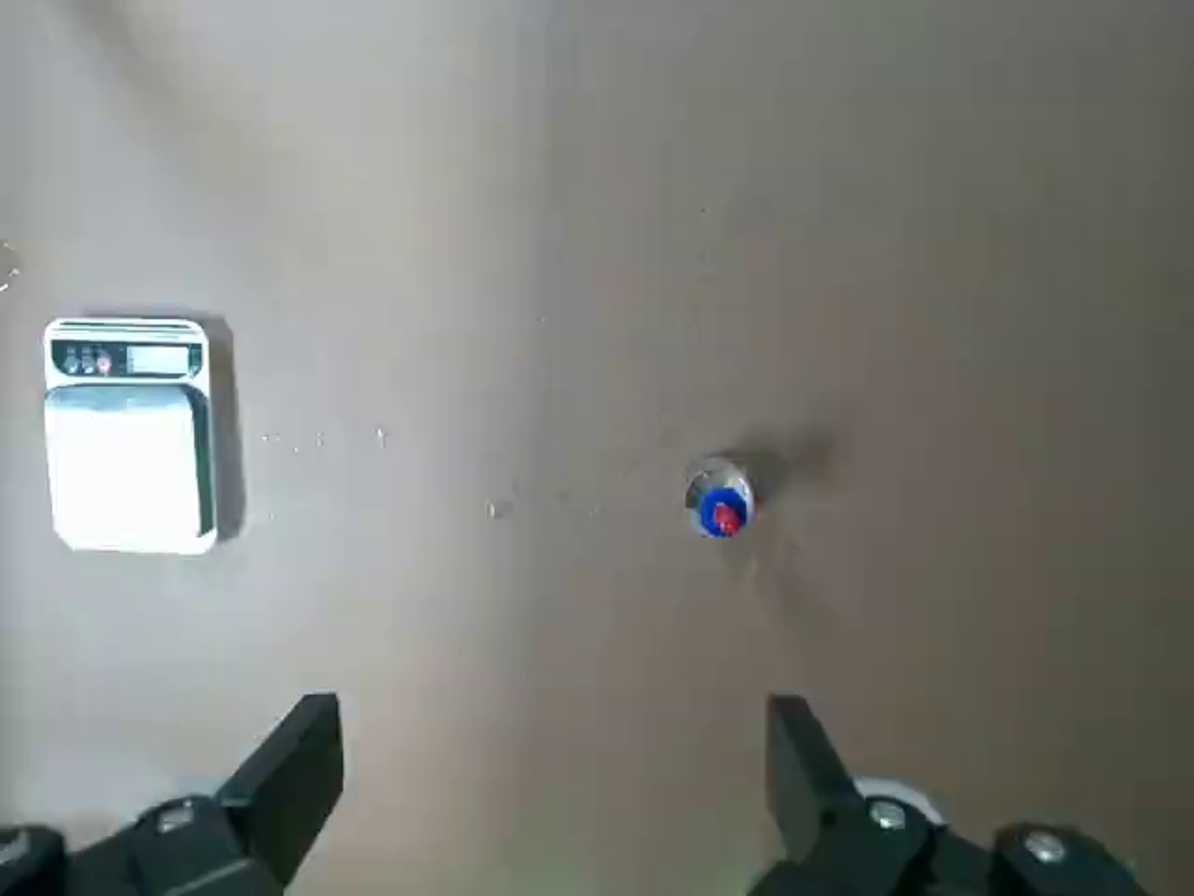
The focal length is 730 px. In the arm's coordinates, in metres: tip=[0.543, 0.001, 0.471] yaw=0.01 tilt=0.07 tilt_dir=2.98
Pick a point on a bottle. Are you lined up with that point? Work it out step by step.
Bottle: pixel (719, 495)
Spot straight below the gripper: (630, 458)
Gap right in the image: about 0.066 m
Gap up in the image: about -0.015 m
Image right, in the arm's axes = (cos(yaw), sin(yaw)) = (cos(0.01), sin(0.01)) = (1.000, 0.010)
Image up, in the arm's axes = (-sin(yaw), cos(yaw)) = (-0.010, 1.000)
Move = gap right * image right + gap up * image up = 0.066 * (1.000, 0.010) + (-0.015) * (-0.010, 1.000) = (0.066, -0.014) m
New position = tip + move = (0.543, 0.001) + (0.066, -0.014) = (0.609, -0.013) m
Distance to move = sqrt(0.066^2 + (-0.014)^2) = 0.067 m
Lined up (within 0.02 m)? 0.067 >= 0.02, so no
